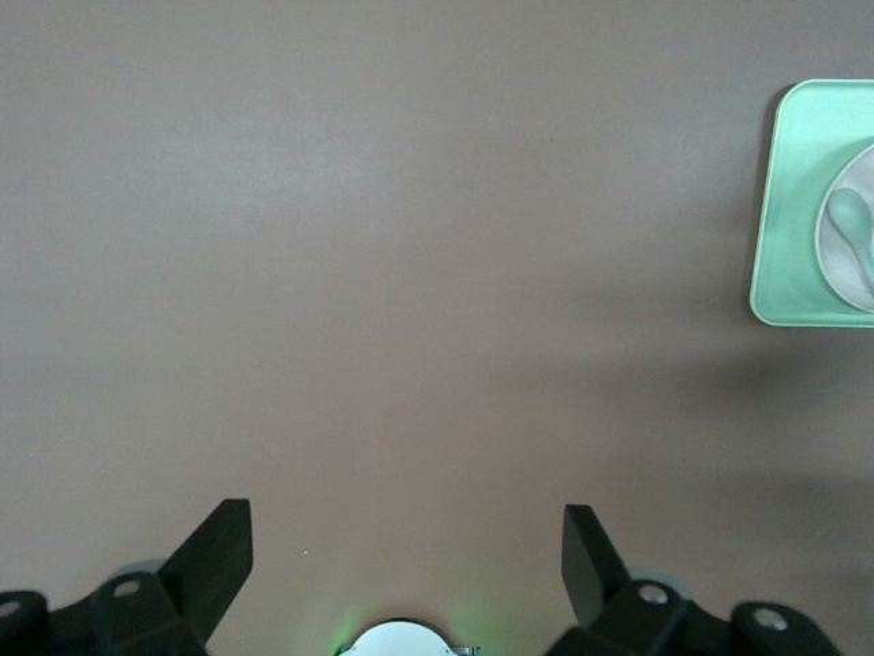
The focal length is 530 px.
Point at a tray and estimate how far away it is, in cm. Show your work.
Location: (824, 123)
Edges: (811, 79), (811, 325)
Span in the image = 325 - 79 = 246 px
Physical span ≈ 27.0 cm
Distance from the camera = focal length × physical span / span in the image = 530 × 27.0 / 246 = 58.2 cm
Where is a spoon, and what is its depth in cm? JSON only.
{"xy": [848, 208], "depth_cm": 56.9}
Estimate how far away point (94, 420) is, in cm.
66.8
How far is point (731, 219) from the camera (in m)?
0.598
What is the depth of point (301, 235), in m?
0.614
